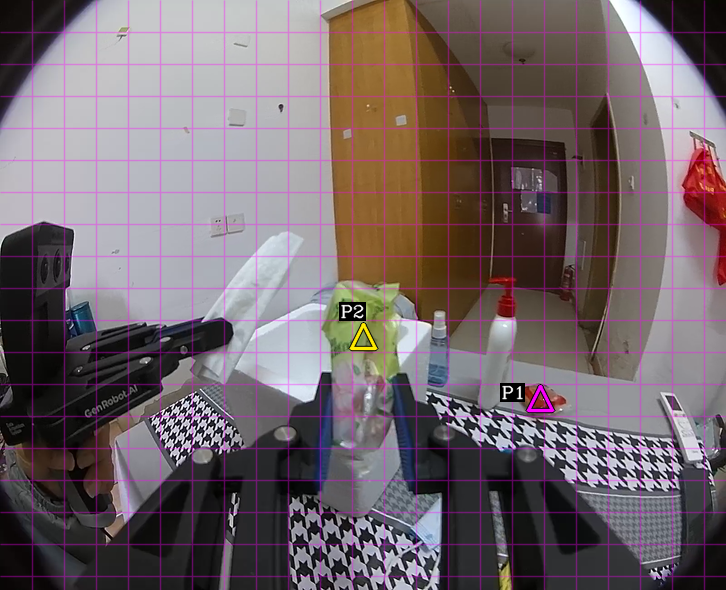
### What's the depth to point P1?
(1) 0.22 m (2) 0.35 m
2

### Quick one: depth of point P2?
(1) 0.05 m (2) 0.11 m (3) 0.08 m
2

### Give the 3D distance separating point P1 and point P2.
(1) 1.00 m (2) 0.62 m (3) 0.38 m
3

